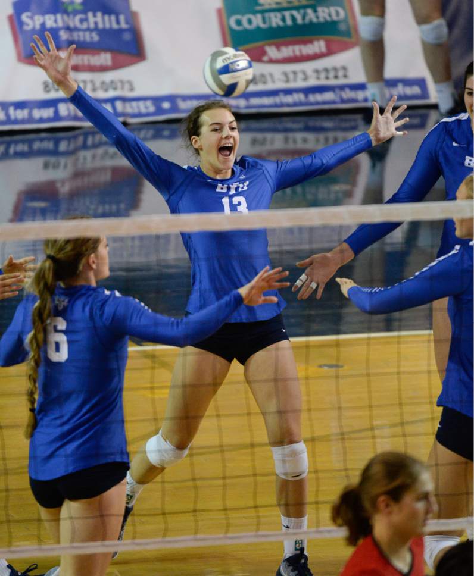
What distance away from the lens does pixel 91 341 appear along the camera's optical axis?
6395 mm

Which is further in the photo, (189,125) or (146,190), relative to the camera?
(146,190)

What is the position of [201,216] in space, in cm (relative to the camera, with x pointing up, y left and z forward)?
(25, 12, 653)

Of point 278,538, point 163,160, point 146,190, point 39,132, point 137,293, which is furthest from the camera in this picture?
point 39,132

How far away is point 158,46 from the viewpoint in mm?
32062

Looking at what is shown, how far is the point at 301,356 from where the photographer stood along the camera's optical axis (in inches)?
556

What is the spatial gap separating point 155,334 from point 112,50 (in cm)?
2607

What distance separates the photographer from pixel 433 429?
11.4 meters

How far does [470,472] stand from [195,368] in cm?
185

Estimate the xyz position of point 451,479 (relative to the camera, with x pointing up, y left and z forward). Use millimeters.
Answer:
(-728, -816, 7129)

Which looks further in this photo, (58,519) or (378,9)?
(378,9)

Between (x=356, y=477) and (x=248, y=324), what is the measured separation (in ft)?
6.11

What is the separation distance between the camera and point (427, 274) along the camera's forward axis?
6.87 metres

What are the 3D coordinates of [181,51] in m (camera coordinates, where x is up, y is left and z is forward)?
(4.05, 0.95, 32.06)

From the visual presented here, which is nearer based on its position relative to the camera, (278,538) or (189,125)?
(278,538)

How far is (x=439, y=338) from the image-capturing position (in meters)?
8.87

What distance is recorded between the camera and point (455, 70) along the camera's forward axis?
32906 millimetres

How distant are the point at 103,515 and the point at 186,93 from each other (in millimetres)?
26239

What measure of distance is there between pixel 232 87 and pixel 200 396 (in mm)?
4941

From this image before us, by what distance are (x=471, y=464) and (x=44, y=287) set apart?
182 centimetres

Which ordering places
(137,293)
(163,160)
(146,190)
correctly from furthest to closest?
(146,190) → (137,293) → (163,160)

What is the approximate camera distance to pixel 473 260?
6.83 m

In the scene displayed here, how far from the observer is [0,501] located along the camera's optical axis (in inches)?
394
